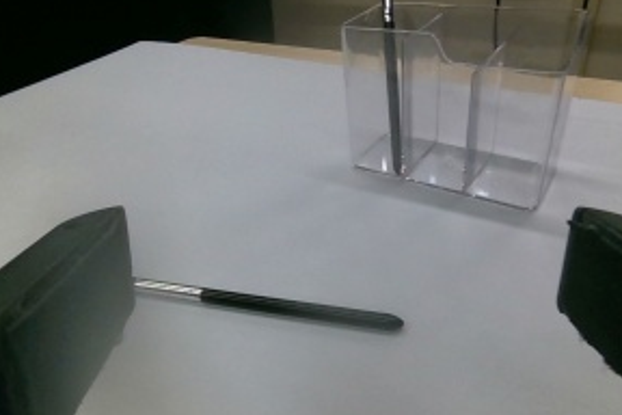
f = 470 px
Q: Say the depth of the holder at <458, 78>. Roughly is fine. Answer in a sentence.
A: I'd say 25 cm.
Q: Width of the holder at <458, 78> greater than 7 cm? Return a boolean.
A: True
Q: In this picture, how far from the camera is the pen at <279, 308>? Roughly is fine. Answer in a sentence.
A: The depth is 23 cm.
